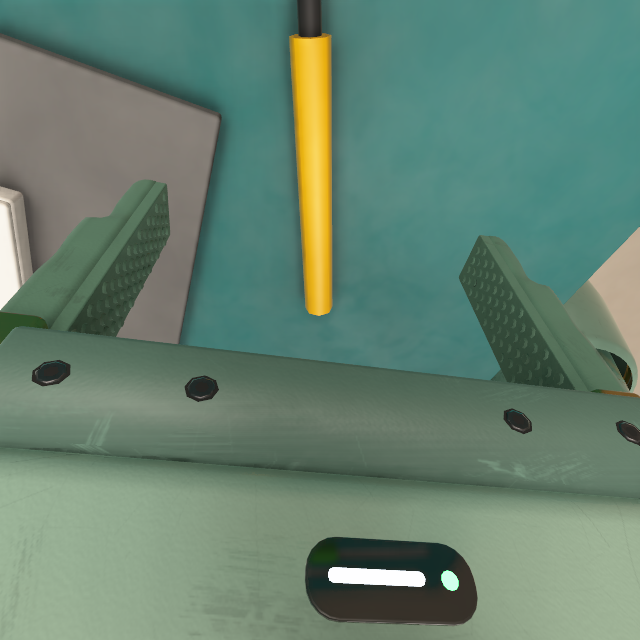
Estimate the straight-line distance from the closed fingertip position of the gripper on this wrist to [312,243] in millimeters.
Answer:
83

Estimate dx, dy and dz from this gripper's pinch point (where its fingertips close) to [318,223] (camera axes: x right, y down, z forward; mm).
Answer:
(-3, -21, 73)

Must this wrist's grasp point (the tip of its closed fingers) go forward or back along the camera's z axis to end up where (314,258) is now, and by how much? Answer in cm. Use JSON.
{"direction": "forward", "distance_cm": 8.8}

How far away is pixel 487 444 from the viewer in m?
0.062

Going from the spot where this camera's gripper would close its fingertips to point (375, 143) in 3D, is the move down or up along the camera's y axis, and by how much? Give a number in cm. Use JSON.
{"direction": "up", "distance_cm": 6.0}

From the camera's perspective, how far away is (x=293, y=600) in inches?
1.63

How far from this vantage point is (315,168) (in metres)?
0.202

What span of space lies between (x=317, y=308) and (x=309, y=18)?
0.150 meters

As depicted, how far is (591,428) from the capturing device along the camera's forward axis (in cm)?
6.8

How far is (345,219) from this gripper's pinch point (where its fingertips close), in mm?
96

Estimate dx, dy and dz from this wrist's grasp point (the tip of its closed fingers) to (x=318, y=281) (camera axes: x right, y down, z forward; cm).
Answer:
(-0.3, 0.8, 9.8)

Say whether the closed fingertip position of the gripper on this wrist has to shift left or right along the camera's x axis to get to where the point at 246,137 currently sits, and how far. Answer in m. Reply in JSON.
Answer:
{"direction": "left", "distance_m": 0.040}

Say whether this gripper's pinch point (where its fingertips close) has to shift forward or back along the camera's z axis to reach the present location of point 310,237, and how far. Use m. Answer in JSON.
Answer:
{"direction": "forward", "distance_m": 0.080}

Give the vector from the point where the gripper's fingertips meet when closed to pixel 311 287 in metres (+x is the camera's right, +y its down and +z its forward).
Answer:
(-0.007, 0.011, 0.103)

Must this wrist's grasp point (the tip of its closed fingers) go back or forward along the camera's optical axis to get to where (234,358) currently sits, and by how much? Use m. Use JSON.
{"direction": "back", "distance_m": 0.084}

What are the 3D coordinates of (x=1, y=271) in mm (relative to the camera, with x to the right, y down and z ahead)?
(-178, -27, 227)

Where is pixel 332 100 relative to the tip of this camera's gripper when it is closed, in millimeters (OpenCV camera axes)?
(4, -75, 49)

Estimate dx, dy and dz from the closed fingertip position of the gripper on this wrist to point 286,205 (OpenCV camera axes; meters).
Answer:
(-0.021, -0.034, 0.084)
